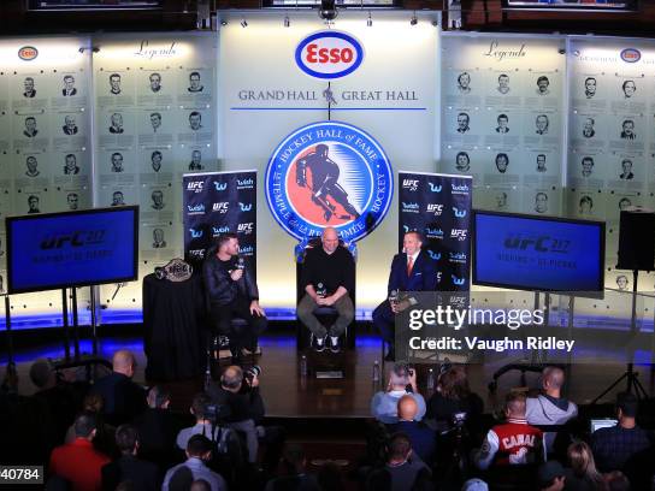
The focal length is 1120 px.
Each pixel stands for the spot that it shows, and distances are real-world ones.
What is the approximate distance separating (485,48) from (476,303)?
9.20 feet

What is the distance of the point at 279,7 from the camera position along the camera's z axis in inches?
477

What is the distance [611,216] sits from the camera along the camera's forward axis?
1246 centimetres

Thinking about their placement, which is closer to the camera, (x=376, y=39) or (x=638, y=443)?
(x=638, y=443)

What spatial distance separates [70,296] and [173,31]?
3081mm

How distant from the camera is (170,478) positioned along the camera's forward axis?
6802 millimetres

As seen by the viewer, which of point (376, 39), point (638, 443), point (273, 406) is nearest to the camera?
point (638, 443)

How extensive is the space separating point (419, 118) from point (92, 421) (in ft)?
20.6

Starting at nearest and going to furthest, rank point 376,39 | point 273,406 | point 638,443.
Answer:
point 638,443, point 273,406, point 376,39

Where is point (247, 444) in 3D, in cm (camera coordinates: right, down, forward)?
(-58, 144, 806)

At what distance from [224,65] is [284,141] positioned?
106 centimetres

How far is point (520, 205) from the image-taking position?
40.8ft

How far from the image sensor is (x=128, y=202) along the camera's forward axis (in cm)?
1240

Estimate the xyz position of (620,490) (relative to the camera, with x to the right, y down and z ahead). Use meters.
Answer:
(1.76, 1.47, 6.71)

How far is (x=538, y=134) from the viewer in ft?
40.6

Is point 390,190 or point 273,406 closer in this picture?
point 273,406

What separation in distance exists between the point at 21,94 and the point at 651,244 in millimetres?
6838

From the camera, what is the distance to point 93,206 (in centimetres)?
1232

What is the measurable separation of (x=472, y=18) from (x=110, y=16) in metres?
4.00

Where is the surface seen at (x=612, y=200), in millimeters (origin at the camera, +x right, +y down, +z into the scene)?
(3169, -502, 12434)

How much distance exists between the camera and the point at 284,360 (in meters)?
11.4

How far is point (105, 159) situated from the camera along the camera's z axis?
485 inches

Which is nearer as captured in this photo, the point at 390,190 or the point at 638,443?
the point at 638,443
